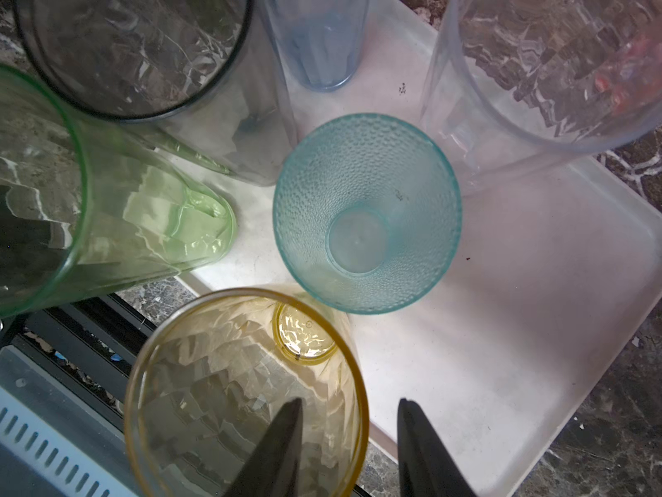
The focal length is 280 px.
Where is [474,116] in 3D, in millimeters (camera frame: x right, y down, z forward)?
(52, -44, 98)

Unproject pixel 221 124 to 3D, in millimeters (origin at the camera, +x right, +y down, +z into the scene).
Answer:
(-44, -46, 117)

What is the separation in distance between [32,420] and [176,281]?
16.7 centimetres

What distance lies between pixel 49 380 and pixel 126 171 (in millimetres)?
247

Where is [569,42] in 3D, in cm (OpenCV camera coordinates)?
(19.6, -15.9, 22.3)

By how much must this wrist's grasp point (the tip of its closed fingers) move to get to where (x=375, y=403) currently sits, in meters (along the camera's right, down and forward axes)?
(0.033, 0.067, 0.134)

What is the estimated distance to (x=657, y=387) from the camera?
0.210 metres

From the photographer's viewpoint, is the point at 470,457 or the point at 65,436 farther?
the point at 65,436

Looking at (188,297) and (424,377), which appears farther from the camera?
(188,297)

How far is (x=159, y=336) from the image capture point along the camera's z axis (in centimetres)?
9.9

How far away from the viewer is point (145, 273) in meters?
0.146

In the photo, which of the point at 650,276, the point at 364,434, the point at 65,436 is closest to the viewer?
the point at 364,434

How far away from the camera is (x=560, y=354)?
0.214m

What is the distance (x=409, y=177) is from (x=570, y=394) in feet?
0.755

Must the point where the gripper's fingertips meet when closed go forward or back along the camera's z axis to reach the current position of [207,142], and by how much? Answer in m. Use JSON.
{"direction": "forward", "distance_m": 0.033}

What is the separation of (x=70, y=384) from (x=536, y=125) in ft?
1.443

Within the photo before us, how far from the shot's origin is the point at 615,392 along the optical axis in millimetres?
213

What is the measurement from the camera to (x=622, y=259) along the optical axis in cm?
21.1

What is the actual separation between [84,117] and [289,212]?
0.074 m

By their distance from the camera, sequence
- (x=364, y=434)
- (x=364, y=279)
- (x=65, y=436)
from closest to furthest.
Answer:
(x=364, y=434), (x=364, y=279), (x=65, y=436)

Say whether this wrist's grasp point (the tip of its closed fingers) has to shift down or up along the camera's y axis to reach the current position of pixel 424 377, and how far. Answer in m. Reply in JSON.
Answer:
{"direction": "down", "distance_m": 0.046}

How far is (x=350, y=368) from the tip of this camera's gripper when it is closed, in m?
0.015

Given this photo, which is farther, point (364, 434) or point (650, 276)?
point (650, 276)

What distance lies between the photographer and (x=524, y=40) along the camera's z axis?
226 mm

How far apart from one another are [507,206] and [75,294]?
10.68 inches

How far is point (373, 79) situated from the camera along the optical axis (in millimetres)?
232

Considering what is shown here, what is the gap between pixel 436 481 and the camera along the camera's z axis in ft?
0.188
